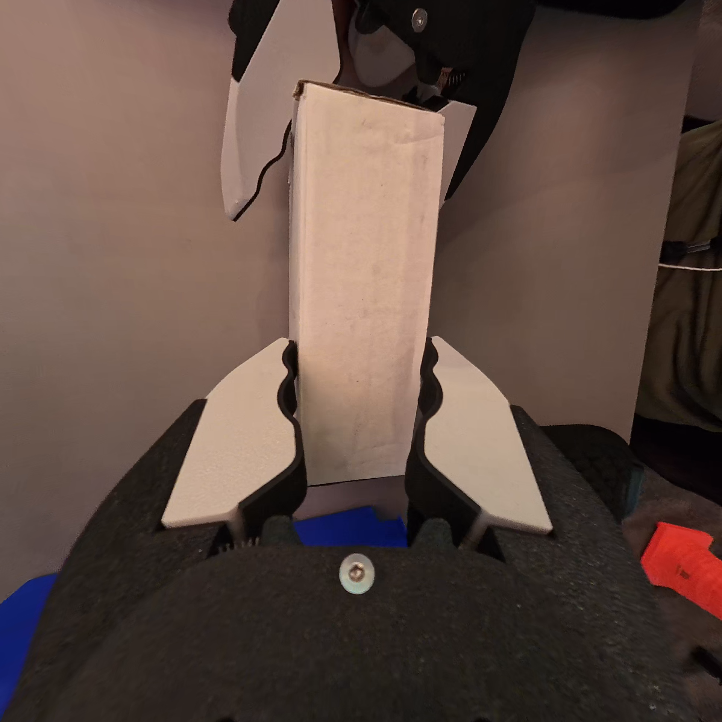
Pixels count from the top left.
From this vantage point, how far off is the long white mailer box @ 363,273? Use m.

0.116 m

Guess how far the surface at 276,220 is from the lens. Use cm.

21.2 cm

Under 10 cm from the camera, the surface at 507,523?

yes

